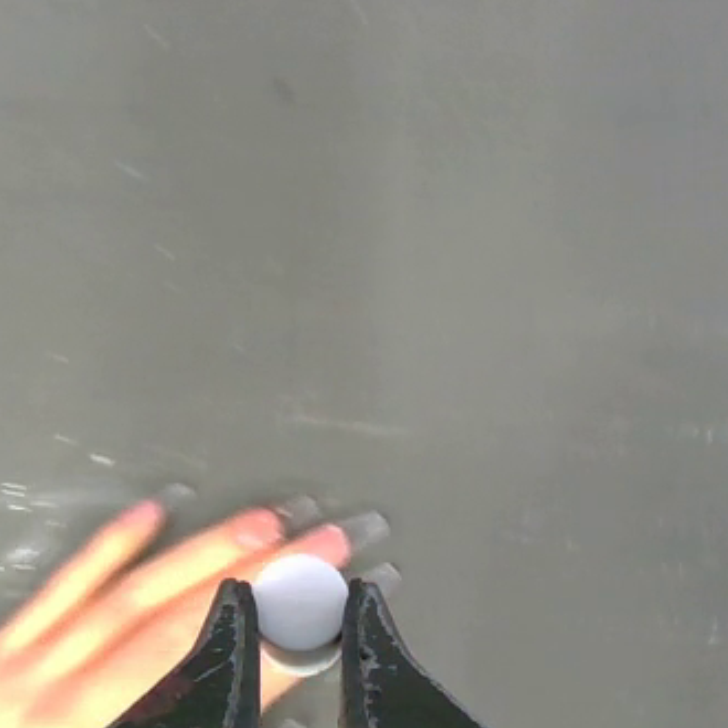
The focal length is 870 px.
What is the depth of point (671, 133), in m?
0.22
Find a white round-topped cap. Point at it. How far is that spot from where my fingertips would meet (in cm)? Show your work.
Where the fingertips would meet: pixel (311, 599), depth ≈ 14.9 cm
White round-topped cap: pixel (301, 590), depth ≈ 13.0 cm
Forward = object depth − fingertip depth = 13.0 − 14.9 = -1.9 cm
Right of the fingertips ≈ -0.1 cm
Down from the fingertips ≈ -0.4 cm
Distance = √(forward² + right² + down²) = √((-1.9)² + (-0.1)² + (-0.4)²) = 1.9 cm
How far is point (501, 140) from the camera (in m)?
0.23
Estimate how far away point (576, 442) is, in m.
0.23
